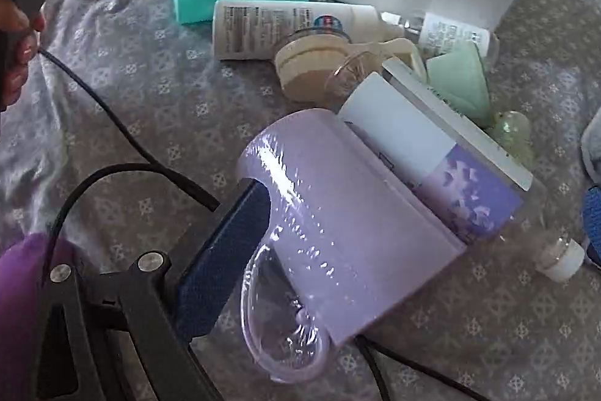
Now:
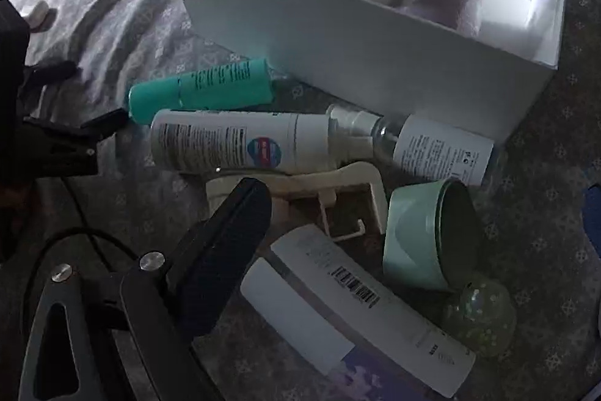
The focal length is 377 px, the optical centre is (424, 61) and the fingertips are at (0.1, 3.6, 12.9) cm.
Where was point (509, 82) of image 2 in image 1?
out of view
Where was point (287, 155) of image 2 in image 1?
[347, 29]
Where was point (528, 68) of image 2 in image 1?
out of view
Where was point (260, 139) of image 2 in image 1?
[324, 16]
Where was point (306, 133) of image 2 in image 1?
[361, 14]
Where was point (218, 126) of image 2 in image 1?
[285, 7]
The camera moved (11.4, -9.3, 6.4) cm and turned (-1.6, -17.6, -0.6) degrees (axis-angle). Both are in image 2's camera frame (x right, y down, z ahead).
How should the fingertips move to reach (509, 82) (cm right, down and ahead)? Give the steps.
Same point in image 1: out of view, so can't triangulate
Estimated depth: about 20.4 cm
Right of the camera = (x - centre x) * depth / focal length = (509 - 424) * 20.4 / 377 = 4.6 cm
Down from the camera = (y - centre y) * depth / focal length = (82 - 61) * 20.4 / 377 = 1.1 cm
From the fingertips = (right, down, depth) - fingertips = (4.6, 1.1, 20.4) - (0.1, 3.6, 12.9) = (4.5, -2.5, 7.5) cm
Would the fingertips close on that exact spot? no
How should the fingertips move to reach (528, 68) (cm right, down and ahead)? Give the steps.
Same point in image 1: out of view, so can't triangulate
Estimated depth: about 19.2 cm
Right of the camera = (x - centre x) * depth / focal length = (528 - 424) * 19.2 / 377 = 5.3 cm
Down from the camera = (y - centre y) * depth / focal length = (68 - 61) * 19.2 / 377 = 0.4 cm
From the fingertips = (right, down, depth) - fingertips = (5.3, 0.4, 19.2) - (0.1, 3.6, 12.9) = (5.2, -3.2, 6.3) cm
Would the fingertips close on that exact spot? no
